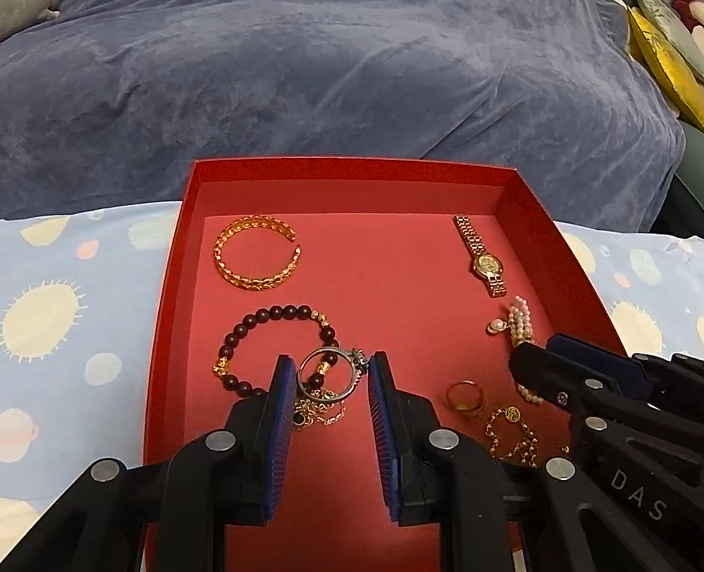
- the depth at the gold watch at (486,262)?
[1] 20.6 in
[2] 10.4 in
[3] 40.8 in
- 2
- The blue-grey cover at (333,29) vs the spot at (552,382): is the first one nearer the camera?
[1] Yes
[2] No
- 2
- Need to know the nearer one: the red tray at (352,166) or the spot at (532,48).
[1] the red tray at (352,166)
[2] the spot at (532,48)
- 1
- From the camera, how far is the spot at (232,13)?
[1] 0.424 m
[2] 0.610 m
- 2
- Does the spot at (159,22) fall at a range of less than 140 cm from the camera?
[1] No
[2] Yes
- 2
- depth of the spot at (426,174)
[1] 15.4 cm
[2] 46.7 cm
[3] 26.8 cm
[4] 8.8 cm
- 3
